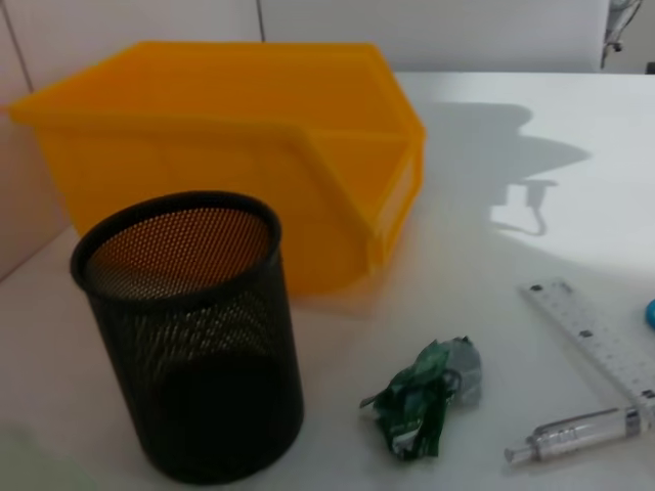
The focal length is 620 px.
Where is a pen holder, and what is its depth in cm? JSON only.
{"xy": [189, 339], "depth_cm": 23.0}
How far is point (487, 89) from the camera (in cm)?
66.9
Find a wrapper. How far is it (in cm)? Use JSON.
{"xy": [420, 400], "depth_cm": 27.9}
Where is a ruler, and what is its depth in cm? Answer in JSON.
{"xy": [594, 331], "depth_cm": 33.1}
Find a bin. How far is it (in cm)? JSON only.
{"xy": [236, 143], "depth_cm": 32.5}
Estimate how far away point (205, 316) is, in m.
0.226
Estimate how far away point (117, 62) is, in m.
0.433
